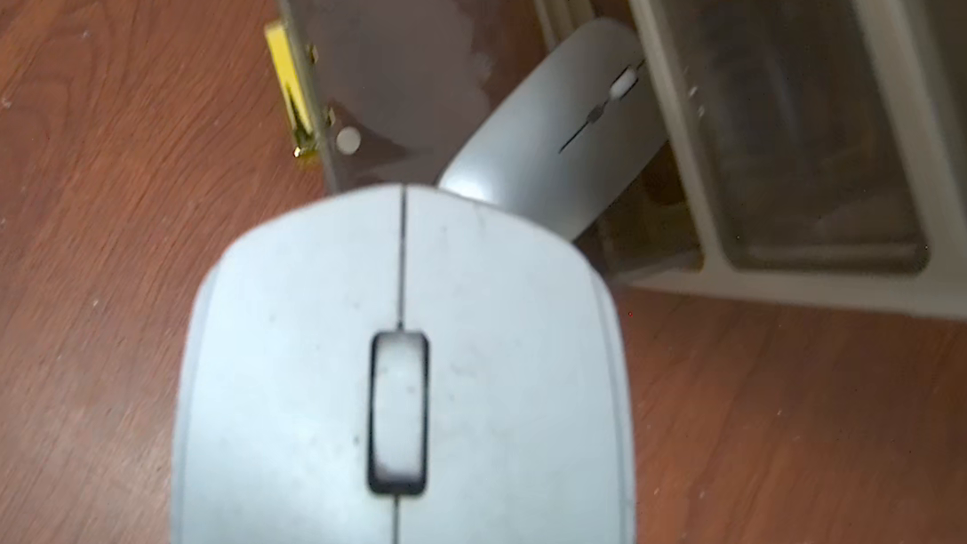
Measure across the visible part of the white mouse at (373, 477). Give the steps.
Real span ≈ 5.4 cm
Edges: (173, 477), (632, 477)
Span in pixels = 632 − 173 = 459 px
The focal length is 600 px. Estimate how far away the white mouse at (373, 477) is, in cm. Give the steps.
Distance = focal length × real span ÷ span in pixels = 600 × 5.4 ÷ 459 = 7.1 cm
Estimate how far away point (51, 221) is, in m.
0.248
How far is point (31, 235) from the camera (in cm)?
24.6
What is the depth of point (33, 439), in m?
0.242
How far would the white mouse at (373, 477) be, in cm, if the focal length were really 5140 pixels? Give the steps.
Distance = focal length × real span ÷ span in pixels = 5140 × 5.4 ÷ 459 = 60.5 cm
